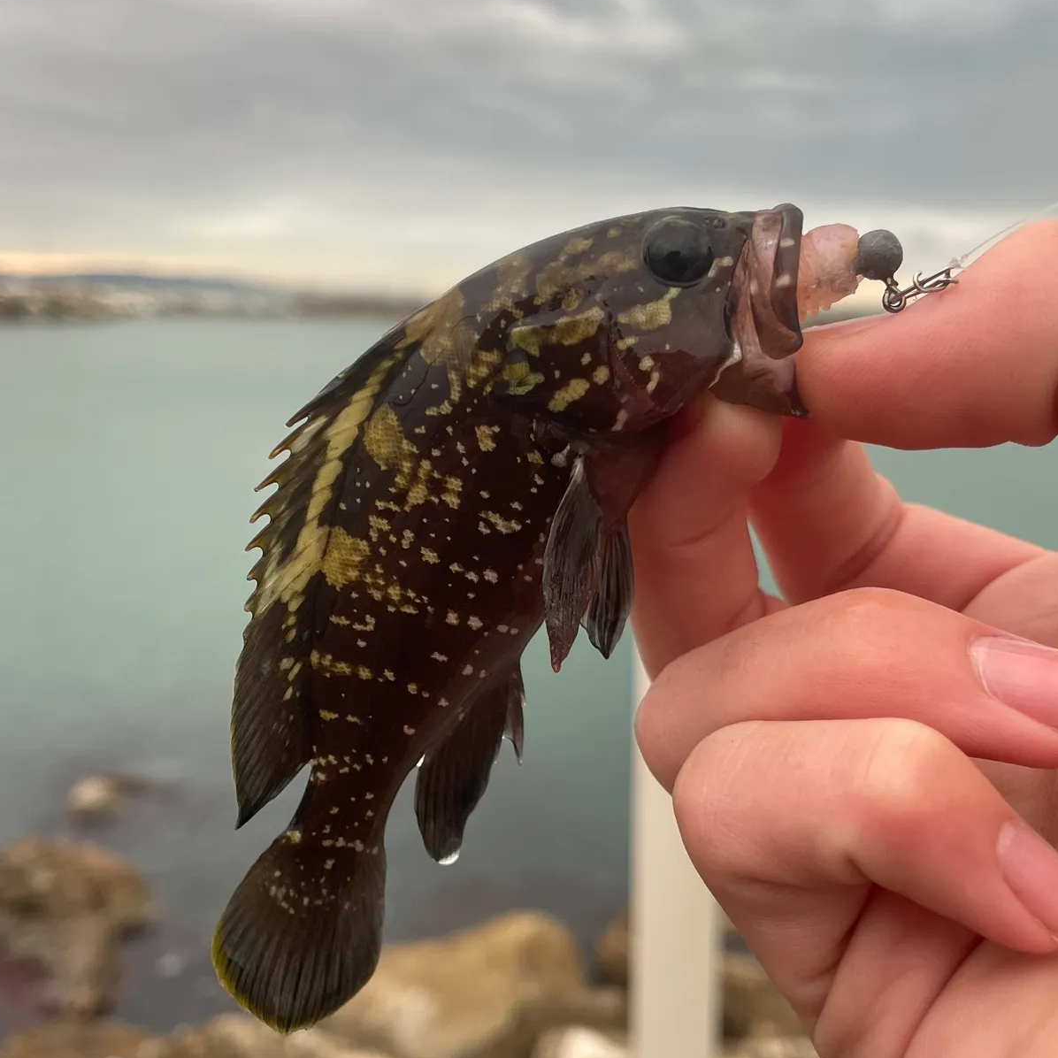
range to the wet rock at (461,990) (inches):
78.6
